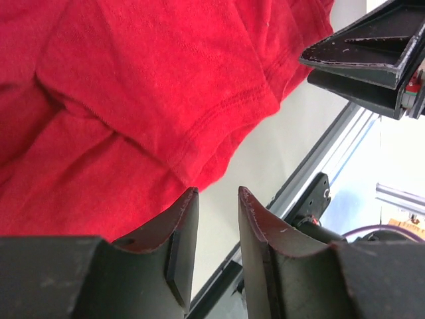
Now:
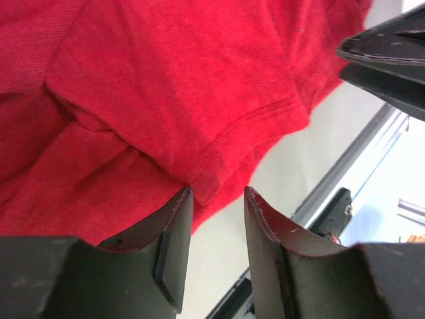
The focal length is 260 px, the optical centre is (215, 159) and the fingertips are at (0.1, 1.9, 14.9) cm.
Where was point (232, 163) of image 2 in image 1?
[210, 148]
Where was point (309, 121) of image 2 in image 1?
[280, 107]
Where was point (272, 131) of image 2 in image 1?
[246, 118]
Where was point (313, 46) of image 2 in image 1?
[280, 38]
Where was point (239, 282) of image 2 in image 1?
[226, 263]
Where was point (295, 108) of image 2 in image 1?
[265, 96]
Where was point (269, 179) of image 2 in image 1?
[248, 163]
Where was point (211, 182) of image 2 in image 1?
[192, 164]
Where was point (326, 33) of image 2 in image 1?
[292, 26]
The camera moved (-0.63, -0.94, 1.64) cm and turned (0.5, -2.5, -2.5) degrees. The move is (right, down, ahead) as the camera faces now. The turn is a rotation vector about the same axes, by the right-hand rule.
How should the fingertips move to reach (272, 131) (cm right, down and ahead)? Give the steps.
Match in image 1: (246, 118)
Lens distortion: small
Without the rotation = (246, 118) rotated by (-0.5, 2.5, 2.5) degrees = (259, 122)
Shift in x = 259 - 272 = -13 px
Pixels from centre = 259 - 215 = 44 px
Depth = (focal length * move right - pixels from centre * move ahead) / shift = (260 * (-0.63) - 44 * 1.64) / (-13) = (-163.8 - 72.16) / (-13) = -235.96 / (-13) = 18.2 cm
Right of the camera = (x - centre x) * depth / focal length = (272 - 215) * 18.2 / 260 = 4.0 cm
Down from the camera = (y - centre y) * depth / focal length = (131 - 159) * 18.2 / 260 = -2.0 cm
From the fingertips = (right, down, depth) - fingertips = (4.0, -2.0, 18.2) - (0.1, 1.9, 14.9) = (3.9, -3.9, 3.3) cm
Is that point where the fingertips would close? no
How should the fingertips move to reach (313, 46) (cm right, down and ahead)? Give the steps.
Match in image 1: (280, 38)
Lens distortion: small
Without the rotation = (280, 38) rotated by (-0.5, 2.5, 2.5) degrees = (297, 42)
Shift in x = 297 - 313 = -16 px
Pixels from centre = 297 - 215 = 82 px
Depth = (focal length * move right - pixels from centre * move ahead) / shift = (260 * (-0.63) - 82 * 1.64) / (-16) = (-163.8 - 134.48) / (-16) = -298.28 / (-16) = 18.6 cm
Right of the camera = (x - centre x) * depth / focal length = (313 - 215) * 18.6 / 260 = 7.0 cm
Down from the camera = (y - centre y) * depth / focal length = (46 - 159) * 18.6 / 260 = -8.1 cm
From the fingertips = (right, down, depth) - fingertips = (7.0, -8.1, 18.6) - (0.1, 1.9, 14.9) = (6.9, -10.0, 3.7) cm
Is that point where the fingertips would close? no
